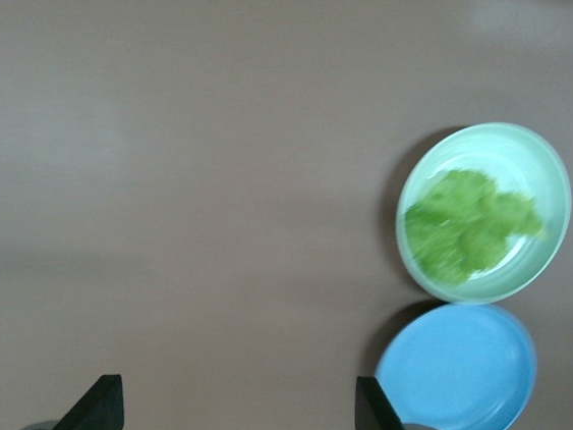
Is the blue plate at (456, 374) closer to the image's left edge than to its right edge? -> No
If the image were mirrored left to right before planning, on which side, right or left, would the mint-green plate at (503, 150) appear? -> Left
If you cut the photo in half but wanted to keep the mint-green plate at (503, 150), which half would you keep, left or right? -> Right
